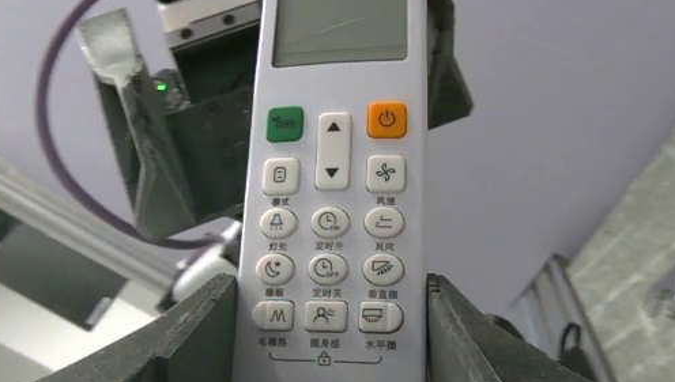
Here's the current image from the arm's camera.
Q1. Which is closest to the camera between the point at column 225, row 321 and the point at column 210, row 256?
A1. The point at column 225, row 321

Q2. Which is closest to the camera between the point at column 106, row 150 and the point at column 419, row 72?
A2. The point at column 419, row 72

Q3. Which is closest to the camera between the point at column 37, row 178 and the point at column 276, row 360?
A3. The point at column 276, row 360

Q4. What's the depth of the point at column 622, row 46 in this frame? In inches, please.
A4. 26 in

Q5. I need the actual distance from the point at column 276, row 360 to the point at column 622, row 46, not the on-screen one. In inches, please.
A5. 26 in

